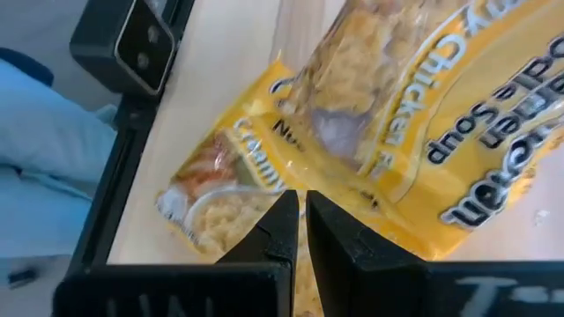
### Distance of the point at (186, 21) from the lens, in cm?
Approx. 20.1 cm.

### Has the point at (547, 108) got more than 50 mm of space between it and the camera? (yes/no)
Yes.

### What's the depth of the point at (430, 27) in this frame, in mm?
Approx. 96 mm.

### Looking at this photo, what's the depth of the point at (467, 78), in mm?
Approx. 94 mm.

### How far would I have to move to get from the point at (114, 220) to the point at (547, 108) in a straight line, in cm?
Approx. 19.7 cm.

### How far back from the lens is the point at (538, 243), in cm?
Approx. 15.4 cm.

